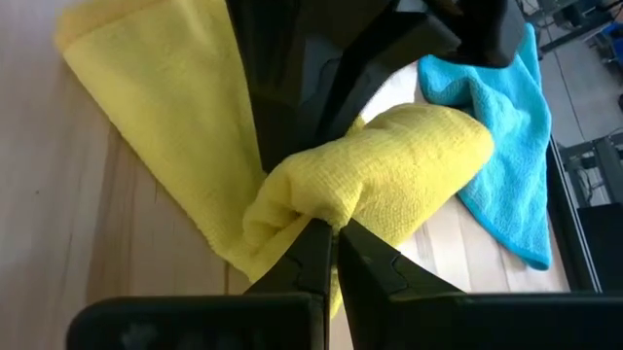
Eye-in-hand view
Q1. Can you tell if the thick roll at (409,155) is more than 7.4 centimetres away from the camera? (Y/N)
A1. Y

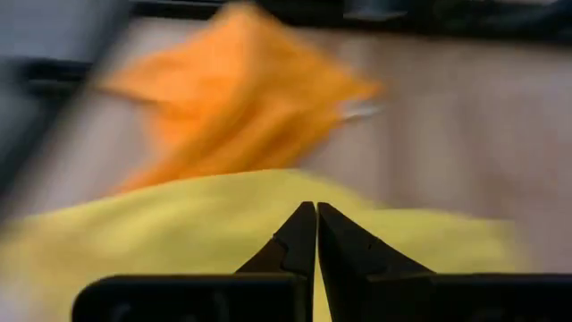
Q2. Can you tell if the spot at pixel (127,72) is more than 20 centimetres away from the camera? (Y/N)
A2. Y

